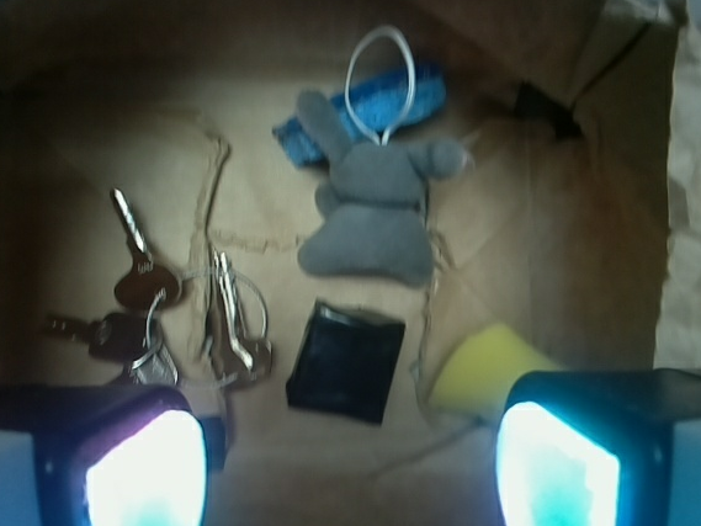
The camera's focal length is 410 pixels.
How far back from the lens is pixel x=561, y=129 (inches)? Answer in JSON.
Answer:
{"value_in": 7.1}
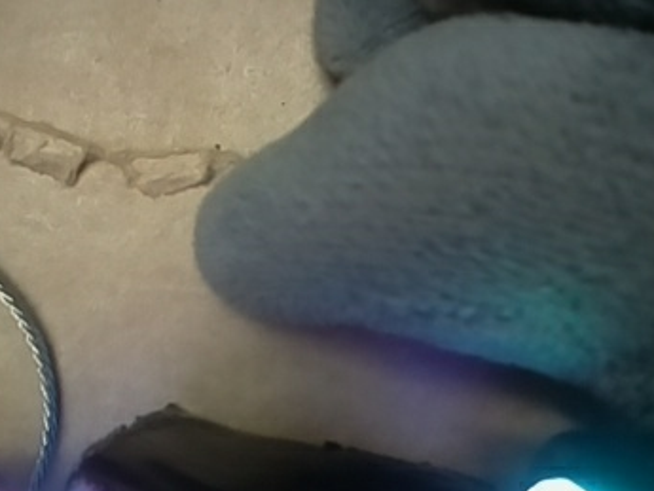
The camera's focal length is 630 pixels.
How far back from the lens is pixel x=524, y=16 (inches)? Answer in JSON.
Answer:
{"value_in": 2.0}
